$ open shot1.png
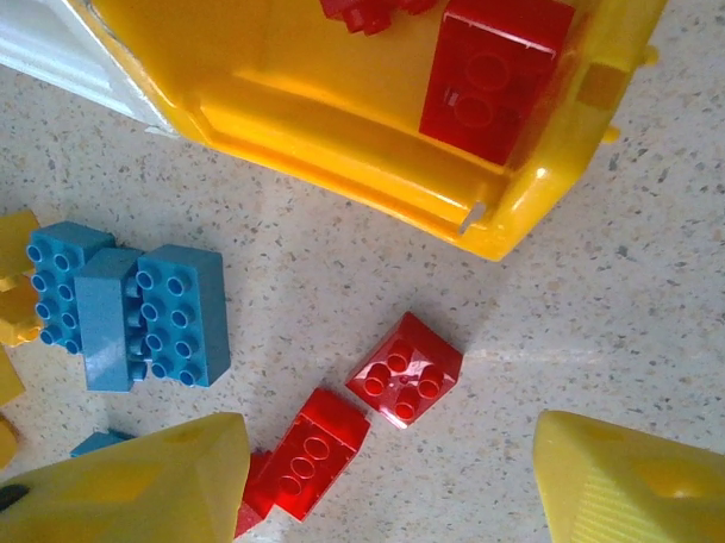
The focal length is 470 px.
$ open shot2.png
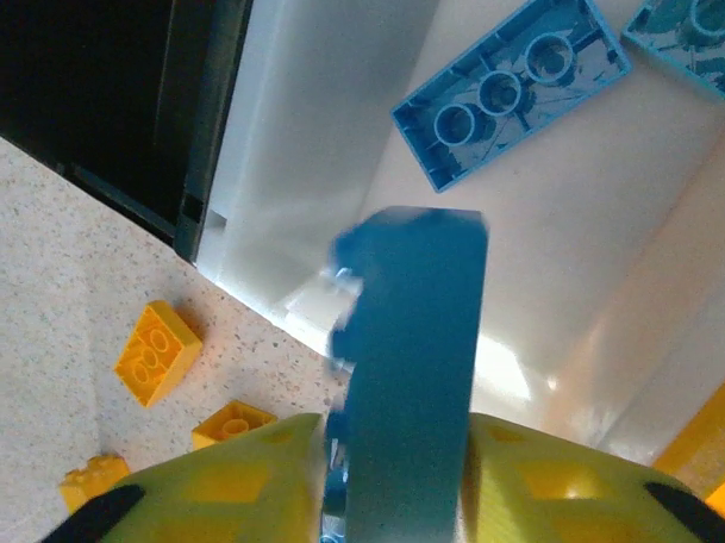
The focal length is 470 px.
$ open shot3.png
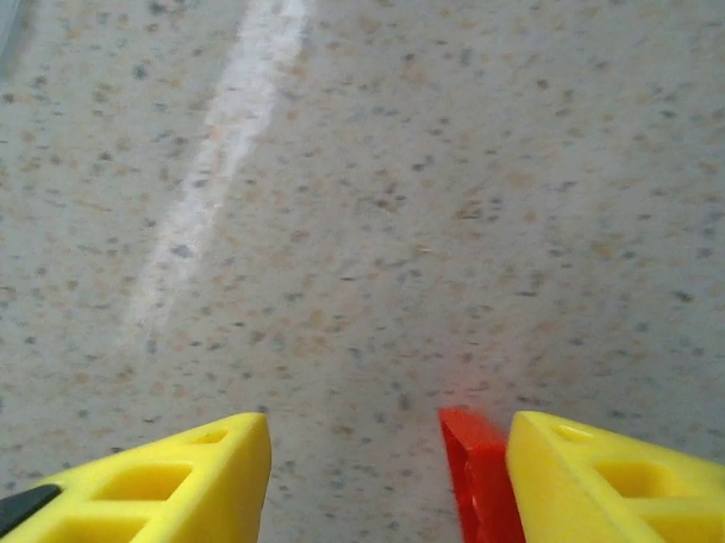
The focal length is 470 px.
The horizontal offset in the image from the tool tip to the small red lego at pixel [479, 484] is 1.8 centimeters right.
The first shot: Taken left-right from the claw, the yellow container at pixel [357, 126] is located 1.0 centimeters left.
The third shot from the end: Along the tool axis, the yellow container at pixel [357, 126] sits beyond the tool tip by 8.0 centimeters.
